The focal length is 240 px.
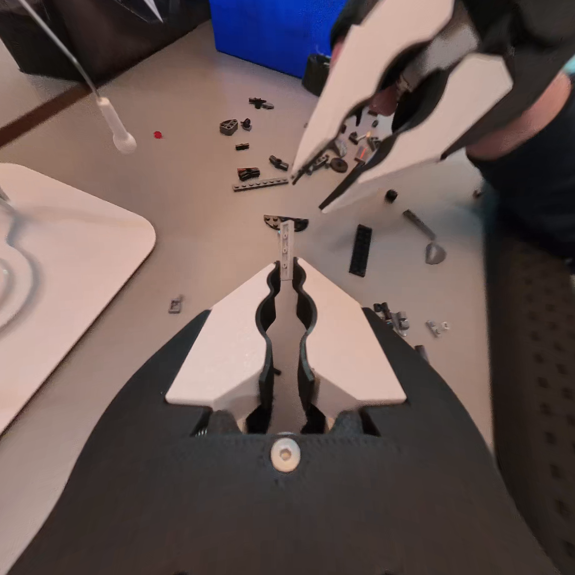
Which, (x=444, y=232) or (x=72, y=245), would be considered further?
(x=444, y=232)

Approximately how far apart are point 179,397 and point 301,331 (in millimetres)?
147

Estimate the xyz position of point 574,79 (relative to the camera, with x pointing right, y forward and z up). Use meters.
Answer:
(0.219, 0.184, 0.159)

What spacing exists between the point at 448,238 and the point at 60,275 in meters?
0.385

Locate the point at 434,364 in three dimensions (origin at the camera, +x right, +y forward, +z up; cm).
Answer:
(13.2, 21.6, -6.9)

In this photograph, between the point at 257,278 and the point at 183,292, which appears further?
the point at 183,292

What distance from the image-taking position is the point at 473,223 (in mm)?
311

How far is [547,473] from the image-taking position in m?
0.173

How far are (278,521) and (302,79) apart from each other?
49.5cm

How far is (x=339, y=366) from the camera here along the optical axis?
7.2 cm

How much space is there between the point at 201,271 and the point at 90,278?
8.1 cm

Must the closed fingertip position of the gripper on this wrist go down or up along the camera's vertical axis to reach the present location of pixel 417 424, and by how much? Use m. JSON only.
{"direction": "down", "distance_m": 0.048}

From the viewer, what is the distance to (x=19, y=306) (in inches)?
6.46

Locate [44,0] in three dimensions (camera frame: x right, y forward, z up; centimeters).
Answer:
(-22.7, 22.6, 26.9)

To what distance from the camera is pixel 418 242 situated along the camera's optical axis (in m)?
0.278

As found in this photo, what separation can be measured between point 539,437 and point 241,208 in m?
0.317

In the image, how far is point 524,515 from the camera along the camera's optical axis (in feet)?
0.540

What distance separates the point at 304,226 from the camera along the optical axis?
25.2 cm

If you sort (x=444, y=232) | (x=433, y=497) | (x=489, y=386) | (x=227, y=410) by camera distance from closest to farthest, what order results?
(x=433, y=497) < (x=227, y=410) < (x=489, y=386) < (x=444, y=232)

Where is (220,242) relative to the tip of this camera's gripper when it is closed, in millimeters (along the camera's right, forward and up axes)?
(-63, 75, 27)

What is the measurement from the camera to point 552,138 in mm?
201

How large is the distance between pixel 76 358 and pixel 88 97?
11.79 inches

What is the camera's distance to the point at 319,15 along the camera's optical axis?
314 mm

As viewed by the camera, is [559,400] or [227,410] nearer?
[227,410]

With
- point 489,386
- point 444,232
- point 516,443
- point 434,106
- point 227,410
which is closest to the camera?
point 227,410

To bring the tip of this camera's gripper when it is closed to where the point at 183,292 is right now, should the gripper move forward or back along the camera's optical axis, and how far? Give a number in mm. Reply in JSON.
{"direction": "forward", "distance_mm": 48}

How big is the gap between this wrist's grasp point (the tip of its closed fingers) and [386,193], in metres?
0.215
